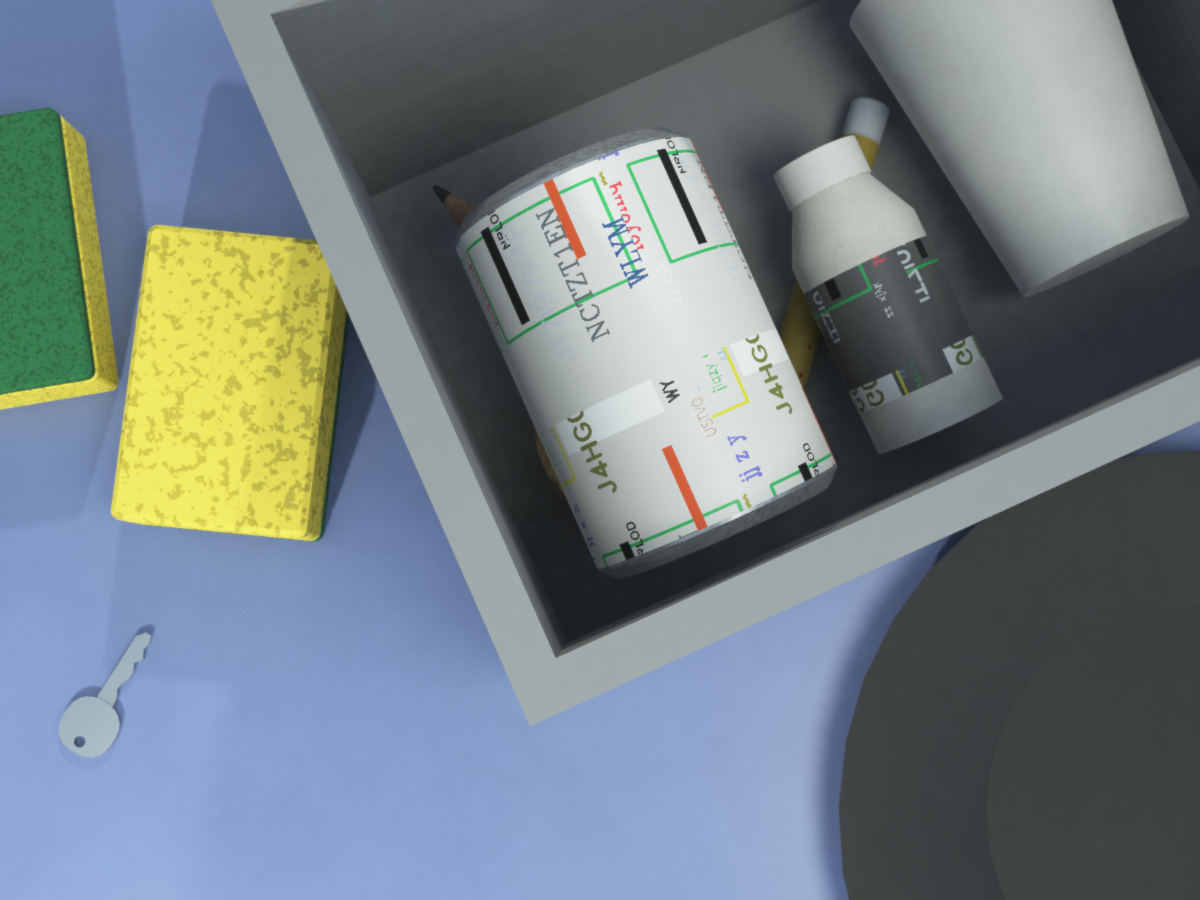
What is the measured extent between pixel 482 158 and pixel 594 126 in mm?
42

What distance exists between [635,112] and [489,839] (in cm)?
26.5

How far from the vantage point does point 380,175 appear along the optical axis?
523 millimetres

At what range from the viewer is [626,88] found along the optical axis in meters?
0.545

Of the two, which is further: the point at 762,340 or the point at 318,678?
the point at 318,678

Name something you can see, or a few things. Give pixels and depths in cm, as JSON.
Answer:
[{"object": "can", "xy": [643, 350], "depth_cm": 39.1}, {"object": "sponge", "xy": [232, 386], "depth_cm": 50.1}]

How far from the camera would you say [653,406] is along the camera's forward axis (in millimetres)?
391

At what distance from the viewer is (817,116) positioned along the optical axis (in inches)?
21.43

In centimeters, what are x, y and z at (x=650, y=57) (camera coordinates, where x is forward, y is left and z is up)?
(52.8, -1.8, 13.9)

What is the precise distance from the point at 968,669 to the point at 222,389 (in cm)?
27.2

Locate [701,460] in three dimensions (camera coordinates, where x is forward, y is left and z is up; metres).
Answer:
(0.390, -0.027, -0.003)

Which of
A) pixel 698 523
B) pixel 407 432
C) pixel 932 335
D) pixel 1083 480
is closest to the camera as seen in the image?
pixel 407 432

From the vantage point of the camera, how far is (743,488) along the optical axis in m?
0.391

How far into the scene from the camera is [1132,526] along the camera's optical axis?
51.9cm

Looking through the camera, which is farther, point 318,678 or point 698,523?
point 318,678

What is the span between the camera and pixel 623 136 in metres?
0.400

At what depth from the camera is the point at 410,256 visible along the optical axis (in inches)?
21.19

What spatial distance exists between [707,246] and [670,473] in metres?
0.063
